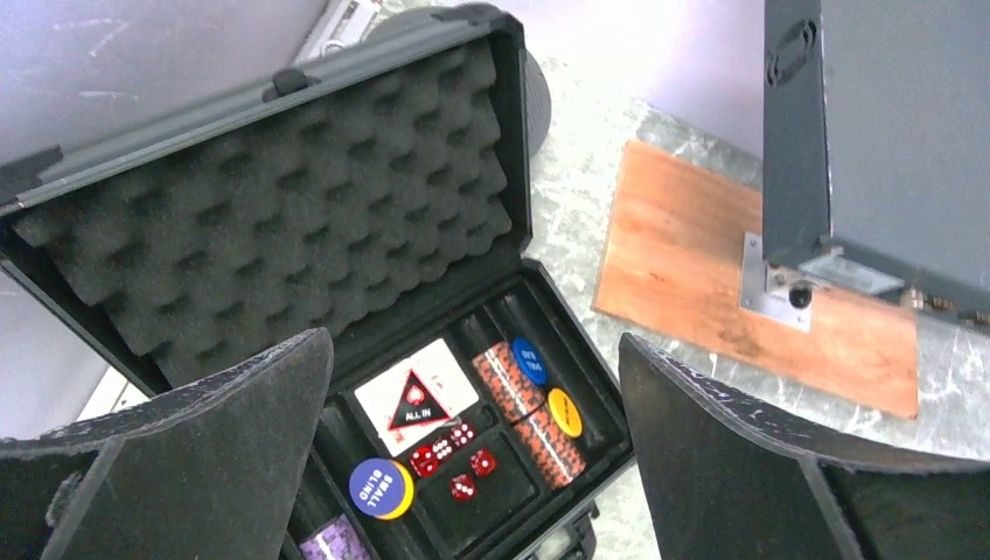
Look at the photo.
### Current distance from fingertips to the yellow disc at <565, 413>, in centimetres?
Around 34.9 cm.

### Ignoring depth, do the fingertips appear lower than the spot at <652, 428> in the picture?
No.

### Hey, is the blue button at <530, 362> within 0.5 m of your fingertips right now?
Yes.

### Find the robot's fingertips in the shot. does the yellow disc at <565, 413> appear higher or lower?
Lower.

